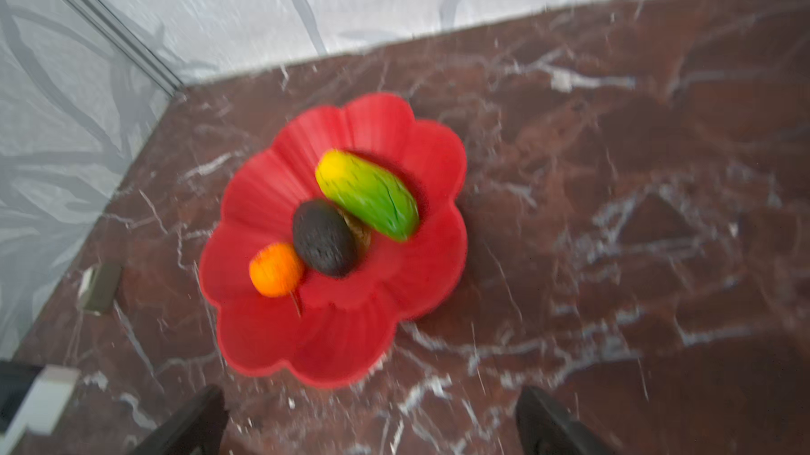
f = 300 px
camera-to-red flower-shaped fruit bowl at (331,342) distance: 23.8 centimeters
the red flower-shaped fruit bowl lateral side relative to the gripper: left
